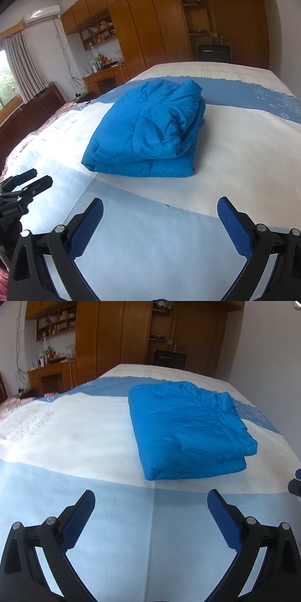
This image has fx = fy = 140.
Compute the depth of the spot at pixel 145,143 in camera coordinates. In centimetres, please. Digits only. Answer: 20.4
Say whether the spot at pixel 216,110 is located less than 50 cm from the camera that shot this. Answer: yes
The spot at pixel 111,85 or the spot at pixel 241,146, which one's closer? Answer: spot at pixel 241,146
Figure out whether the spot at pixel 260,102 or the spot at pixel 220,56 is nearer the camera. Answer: spot at pixel 260,102
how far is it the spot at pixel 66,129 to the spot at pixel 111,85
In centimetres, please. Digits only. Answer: 243.9
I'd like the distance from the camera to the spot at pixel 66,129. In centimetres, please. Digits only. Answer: 54.8
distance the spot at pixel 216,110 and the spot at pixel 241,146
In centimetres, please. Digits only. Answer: 16.0
